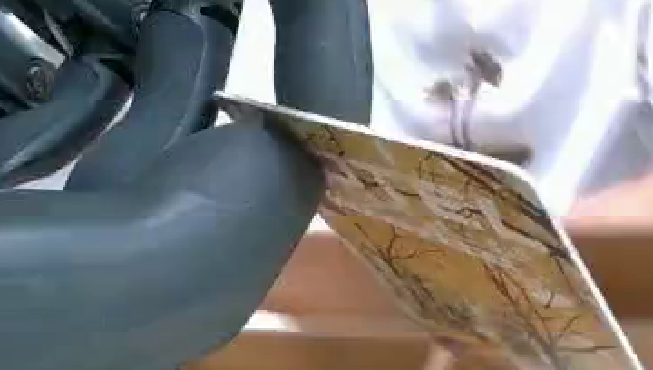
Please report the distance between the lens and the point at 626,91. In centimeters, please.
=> 75.2 centimeters
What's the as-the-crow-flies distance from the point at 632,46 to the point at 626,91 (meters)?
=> 0.043 meters
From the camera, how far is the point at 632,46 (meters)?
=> 0.740 meters
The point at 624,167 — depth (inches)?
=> 30.5 inches
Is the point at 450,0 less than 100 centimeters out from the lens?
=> yes
